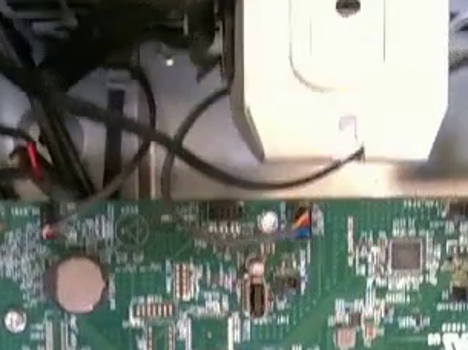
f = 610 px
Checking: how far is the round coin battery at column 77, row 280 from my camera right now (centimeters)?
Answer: 22.0 cm.
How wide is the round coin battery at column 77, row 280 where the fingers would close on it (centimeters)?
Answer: 2.2 cm.
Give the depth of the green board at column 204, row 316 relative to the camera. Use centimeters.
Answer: 22.7 cm.
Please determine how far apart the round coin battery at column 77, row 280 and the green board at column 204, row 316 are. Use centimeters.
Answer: 4.9 cm.
